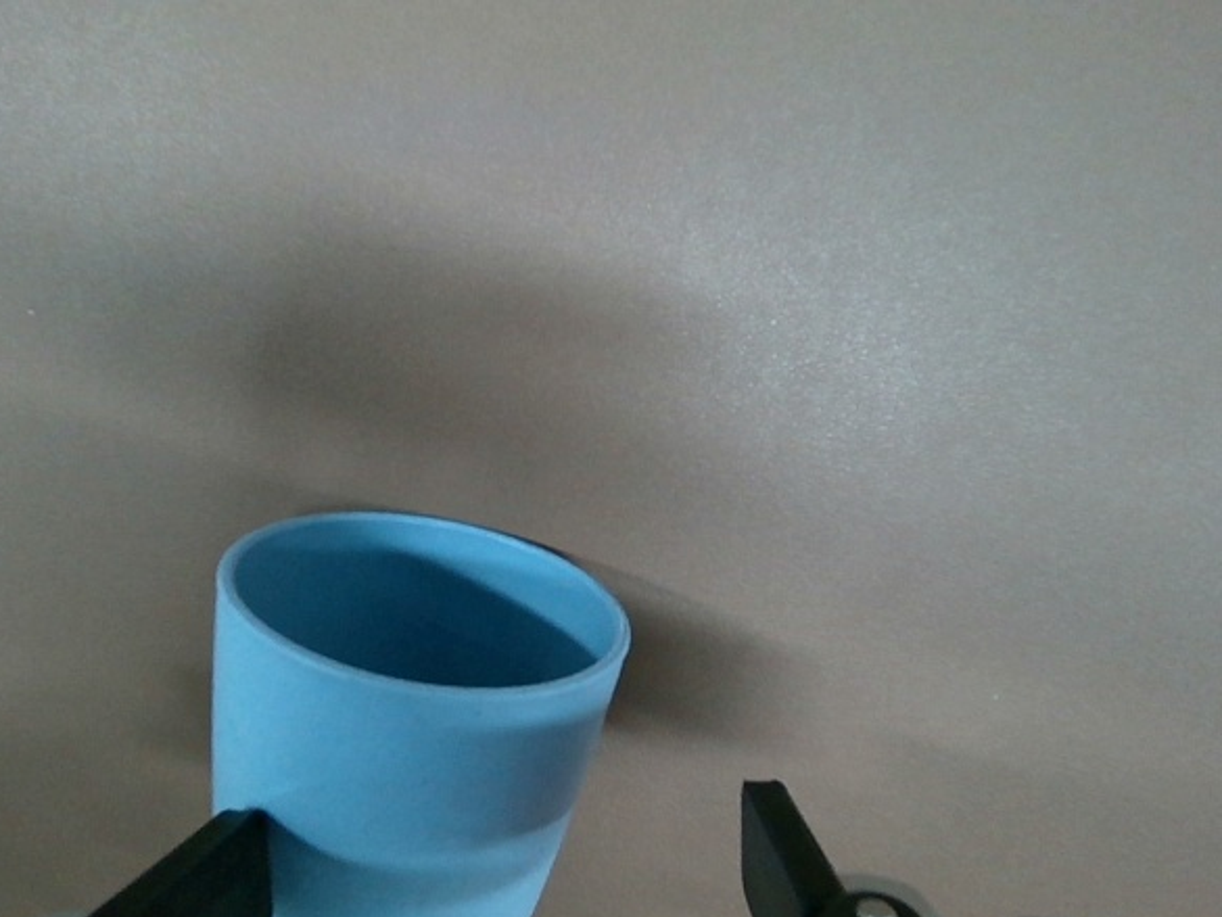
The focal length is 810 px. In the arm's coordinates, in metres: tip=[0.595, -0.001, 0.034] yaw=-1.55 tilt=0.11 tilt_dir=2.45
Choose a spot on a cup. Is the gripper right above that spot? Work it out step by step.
Cup: at (416, 794)
Where the gripper would land: (505, 798)
Gap right in the picture ≈ -0.011 m
Gap up in the picture ≈ 0.018 m
Picture right, in the arm's axes = (cos(yaw), sin(yaw)) = (cos(-1.55), sin(-1.55)) = (0.021, -1.000)
Picture up, in the arm's axes = (-sin(yaw), cos(yaw)) = (1.000, 0.021)
Move = gap right × picture right + gap up × picture up = -0.011 × (0.021, -1.000) + 0.018 × (1.000, 0.021) = (0.018, 0.011) m
Target = tip + move = (0.595, -0.001) + (0.018, 0.011) = (0.613, 0.010) m
Distance to move = √(0.018² + 0.011²) = 0.021 m
Lined up (within 0.02 m)? 0.021 ≥ 0.02, so no
